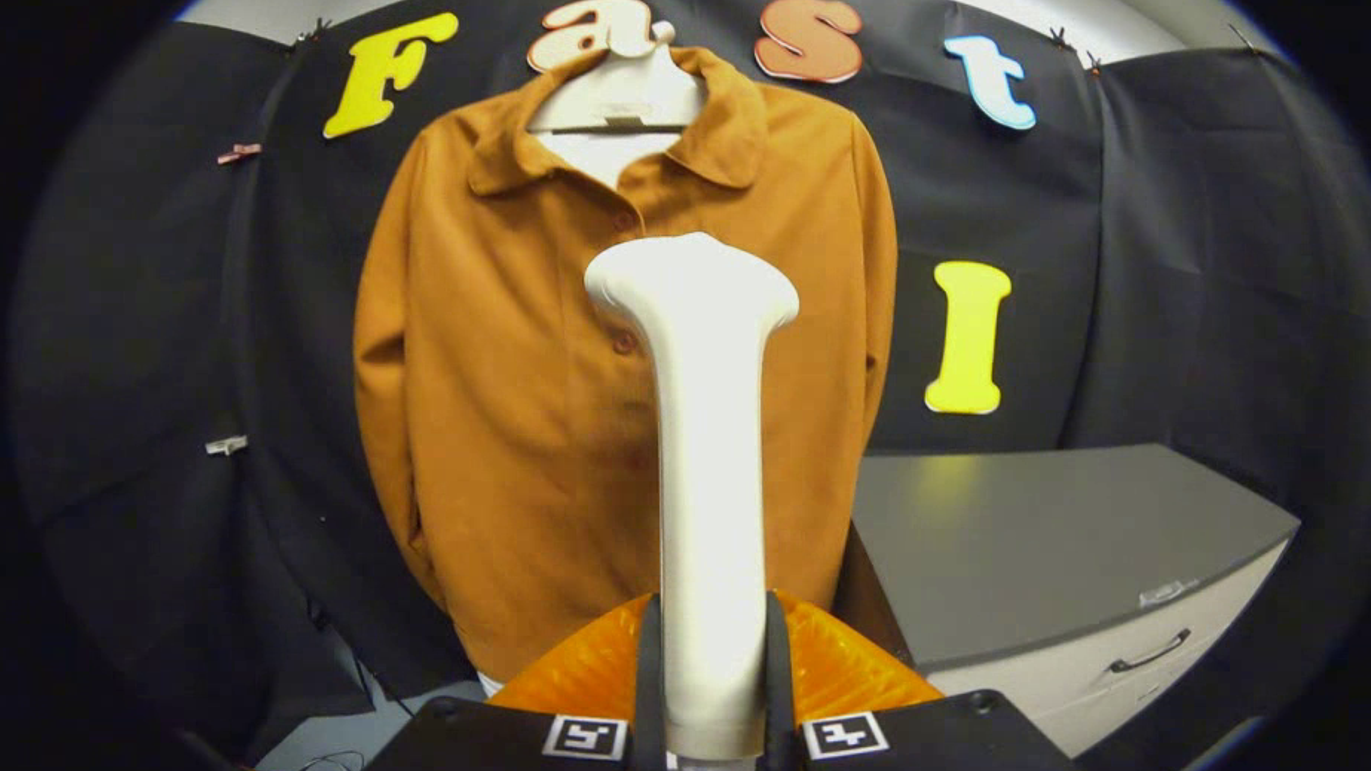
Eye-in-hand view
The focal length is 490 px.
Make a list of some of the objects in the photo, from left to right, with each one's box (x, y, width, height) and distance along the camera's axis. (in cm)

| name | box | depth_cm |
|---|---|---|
| brown button-up coat | [354, 48, 542, 632] | 34.1 |
| clothes hanger | [526, 21, 180, 113] | 31.7 |
| yellow letter | [925, 260, 87, 154] | 77.0 |

